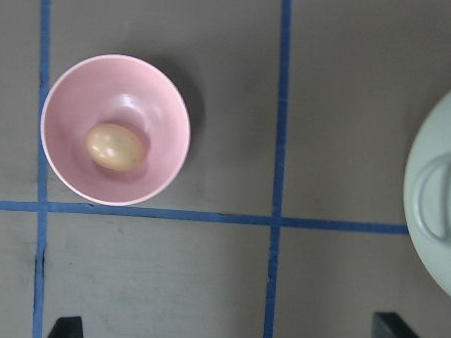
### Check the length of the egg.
6.3 centimeters

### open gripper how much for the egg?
4.3 centimeters

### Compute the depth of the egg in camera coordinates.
45.1 centimeters

